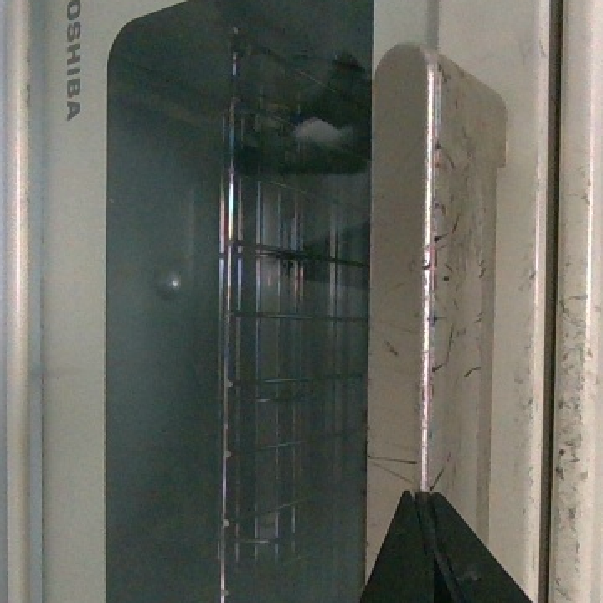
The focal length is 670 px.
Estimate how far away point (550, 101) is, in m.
0.109
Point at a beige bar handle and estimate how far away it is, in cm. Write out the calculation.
Position in the image: (449, 250)
Opposite edges: (431, 488), (441, 56)
Size in the image = √((441 - 431)² + (488 - 56)²) = 432 px
Actual size ≈ 6.3 cm
Depth = focal length · actual size / size in the image = 670 · 6.3 / 432 = 9.8 cm
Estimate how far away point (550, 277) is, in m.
0.112
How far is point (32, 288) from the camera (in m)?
0.223
